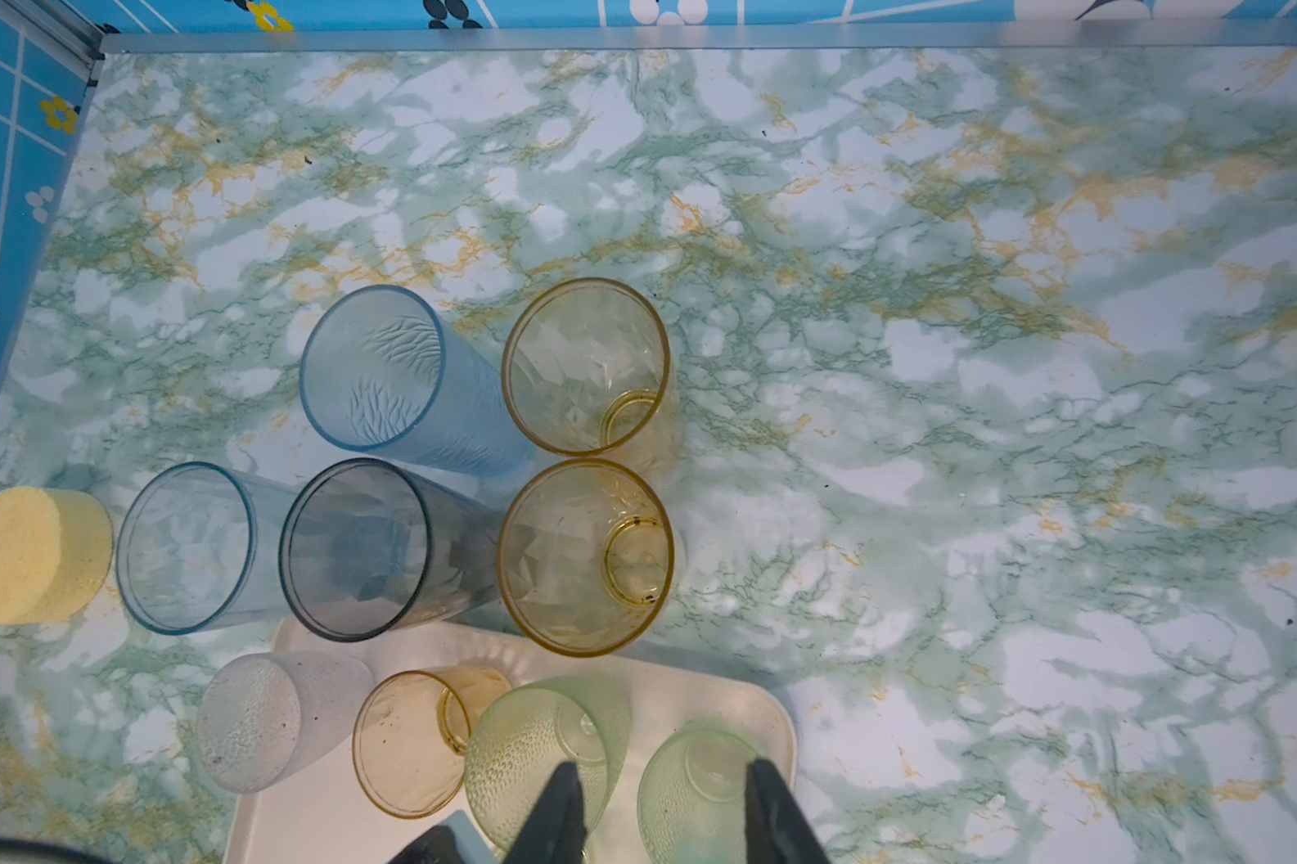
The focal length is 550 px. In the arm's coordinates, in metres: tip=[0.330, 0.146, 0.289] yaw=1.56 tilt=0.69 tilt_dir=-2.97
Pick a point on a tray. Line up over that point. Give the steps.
Tray: at (314, 836)
Where the gripper would land: (718, 648)
Error right in the picture: about -0.290 m
Error up in the picture: about -0.122 m
Picture right, in the arm's axes = (cos(yaw), sin(yaw)) = (cos(1.56), sin(1.56)) = (0.011, 1.000)
Picture up, in the arm's axes = (-sin(yaw), cos(yaw)) = (-1.000, 0.011)
Move = error right * picture right + error up * picture up = -0.290 * (0.011, 1.000) + (-0.122) * (-1.000, 0.011) = (0.119, -0.291) m
Goal = tip + move = (0.330, 0.146) + (0.119, -0.291) = (0.449, -0.145) m
Distance to move = sqrt(0.119^2 + (-0.291)^2) = 0.314 m
Lined up before the move (within 0.02 m)? 0.314 >= 0.02, so no
